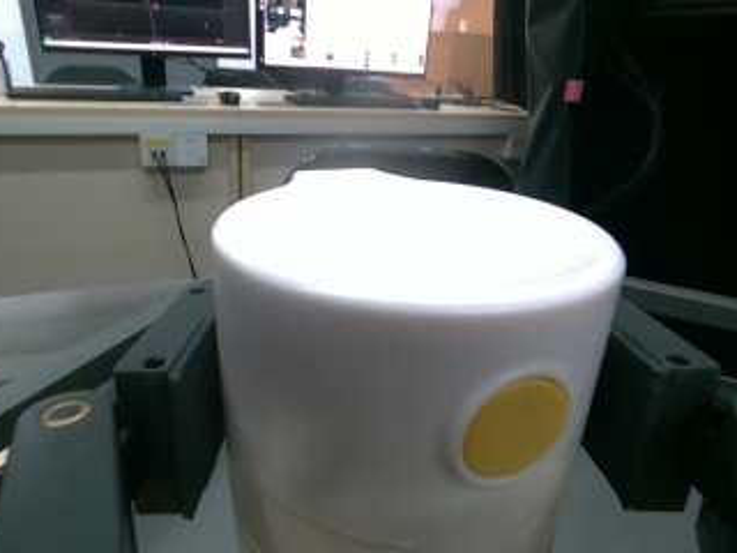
Taking depth into account, what's the distance between the spot at (56,238) and the cup @ (397,346)? In feet, please.
=> Around 5.0 ft, point to point.
Length of the straight line joining the spot at (173,277) and the spot at (14,93)? In feet, please.
=> Just about 2.1 ft.
I want the one farther from the camera, the cup @ (397,346) or the spot at (56,238).
=> The spot at (56,238), I'd say.
From this vantage point, how far off is the spot at (86,210)? In feet, please.
=> 4.3 ft from the camera.
